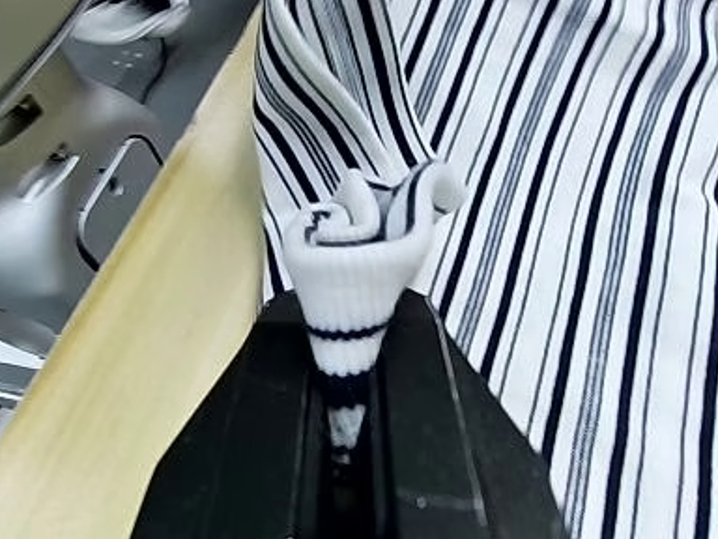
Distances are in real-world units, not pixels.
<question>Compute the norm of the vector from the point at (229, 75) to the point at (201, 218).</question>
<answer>7.3 cm.</answer>
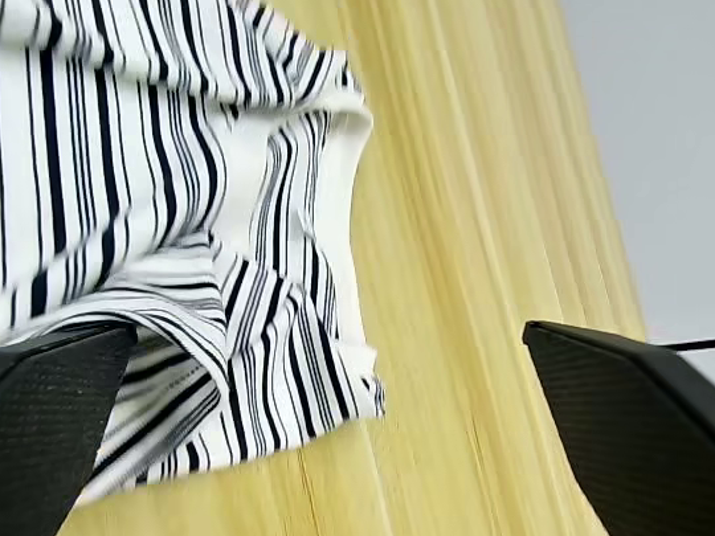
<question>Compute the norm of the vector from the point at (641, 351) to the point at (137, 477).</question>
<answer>13.9 cm.</answer>
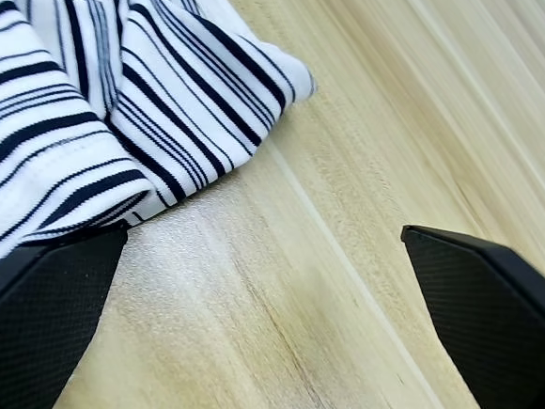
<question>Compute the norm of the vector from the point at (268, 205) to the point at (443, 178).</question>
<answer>12.6 cm.</answer>
